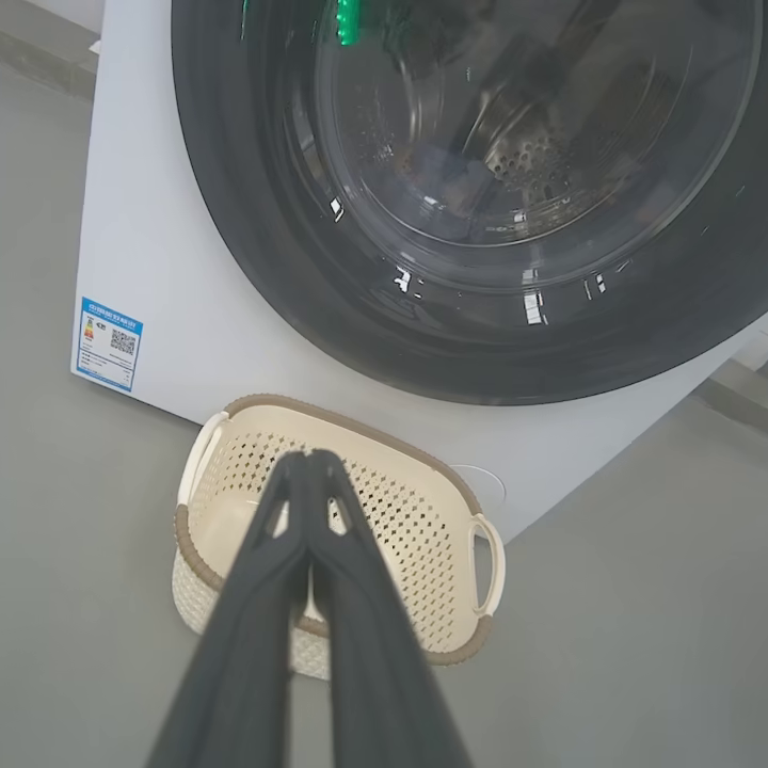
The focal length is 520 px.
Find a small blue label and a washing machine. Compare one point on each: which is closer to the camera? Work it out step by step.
Small blue label: pixel (108, 332), depth ≈ 52.7 cm
Washing machine: pixel (369, 126), depth ≈ 37.8 cm
Depths: 37.8 < 52.7
Closer to the camera: washing machine
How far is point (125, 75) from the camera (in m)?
0.37
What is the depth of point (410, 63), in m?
0.35
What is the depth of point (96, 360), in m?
0.55
